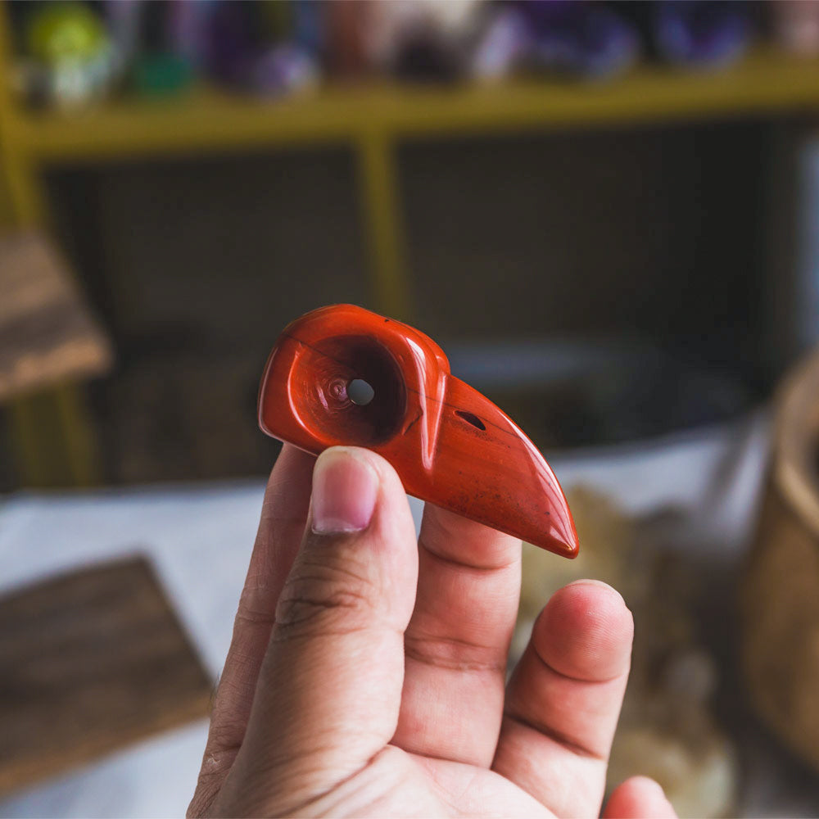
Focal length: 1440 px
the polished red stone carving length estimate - 6 cm
